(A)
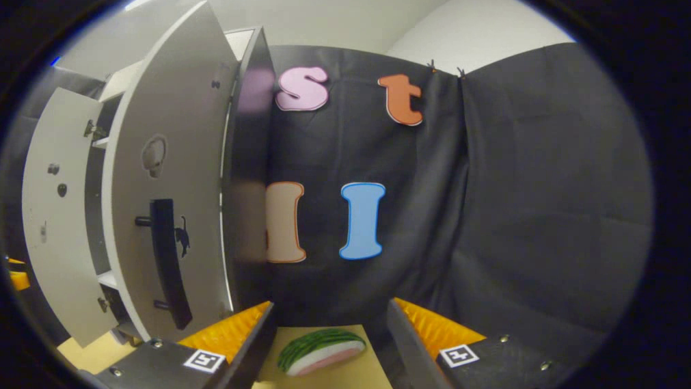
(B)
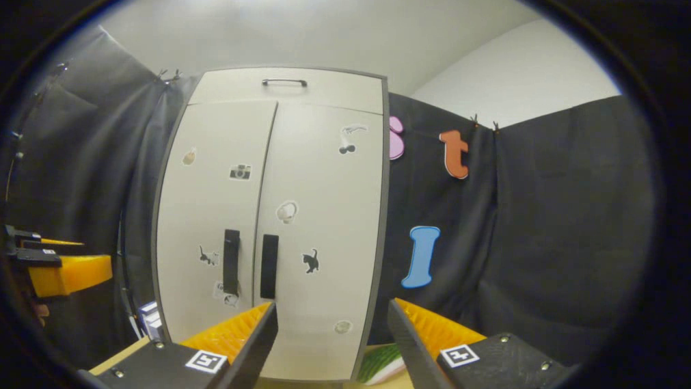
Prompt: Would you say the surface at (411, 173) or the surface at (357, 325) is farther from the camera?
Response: surface at (411, 173)

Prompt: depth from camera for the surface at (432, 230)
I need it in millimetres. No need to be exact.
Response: 941

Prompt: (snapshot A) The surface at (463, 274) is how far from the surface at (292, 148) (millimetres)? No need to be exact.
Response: 898

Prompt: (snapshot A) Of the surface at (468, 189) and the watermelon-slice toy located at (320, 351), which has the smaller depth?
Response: watermelon-slice toy located at (320, 351)

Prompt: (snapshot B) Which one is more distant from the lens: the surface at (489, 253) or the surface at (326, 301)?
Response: surface at (489, 253)

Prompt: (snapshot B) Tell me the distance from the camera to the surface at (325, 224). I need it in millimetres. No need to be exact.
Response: 389

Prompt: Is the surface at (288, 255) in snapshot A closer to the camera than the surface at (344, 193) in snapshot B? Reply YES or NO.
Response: NO

